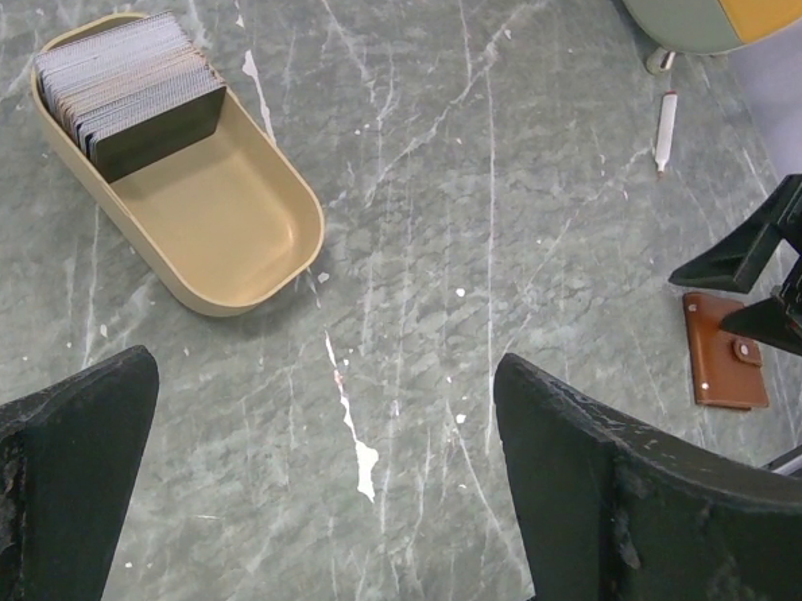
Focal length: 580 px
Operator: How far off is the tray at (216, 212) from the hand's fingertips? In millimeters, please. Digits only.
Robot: 253
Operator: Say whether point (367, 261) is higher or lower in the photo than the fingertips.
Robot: higher
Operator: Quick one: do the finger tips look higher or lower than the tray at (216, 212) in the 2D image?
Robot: lower
